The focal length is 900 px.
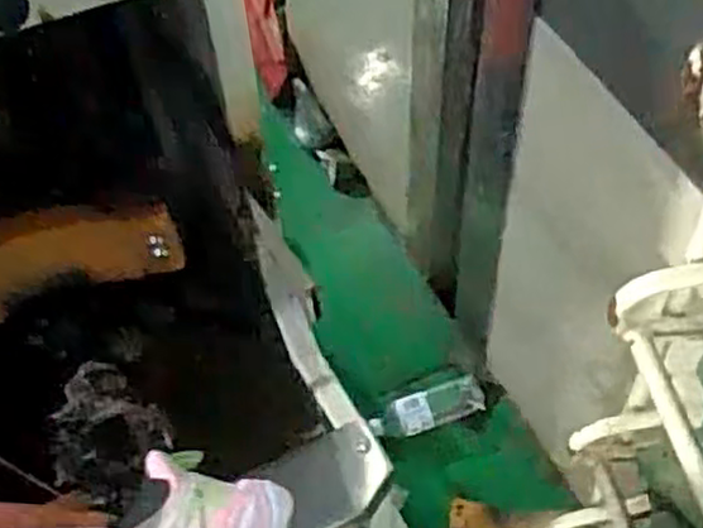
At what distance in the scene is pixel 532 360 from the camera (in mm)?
1807

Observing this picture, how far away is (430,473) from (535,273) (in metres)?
0.421

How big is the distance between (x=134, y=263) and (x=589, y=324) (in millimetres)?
1122

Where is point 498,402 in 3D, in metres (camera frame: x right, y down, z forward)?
(0.273, 0.255, 1.629)

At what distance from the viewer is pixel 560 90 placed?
138.9 centimetres

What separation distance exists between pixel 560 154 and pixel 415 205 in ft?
1.588

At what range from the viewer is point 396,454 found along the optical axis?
1.584 meters

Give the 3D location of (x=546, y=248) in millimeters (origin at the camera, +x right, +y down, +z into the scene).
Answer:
(357, -26, 1637)

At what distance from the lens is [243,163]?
0.725 m

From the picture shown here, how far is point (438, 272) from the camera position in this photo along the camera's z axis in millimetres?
1892

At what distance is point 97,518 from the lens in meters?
0.517

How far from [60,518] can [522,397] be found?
1.459 m

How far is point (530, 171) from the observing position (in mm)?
1560

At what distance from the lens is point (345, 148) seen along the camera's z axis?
2026mm

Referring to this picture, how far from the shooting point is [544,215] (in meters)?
1.590

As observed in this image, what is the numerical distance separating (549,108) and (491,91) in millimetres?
216

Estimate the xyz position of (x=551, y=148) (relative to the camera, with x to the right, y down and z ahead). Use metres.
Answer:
(0.328, -0.183, 1.490)
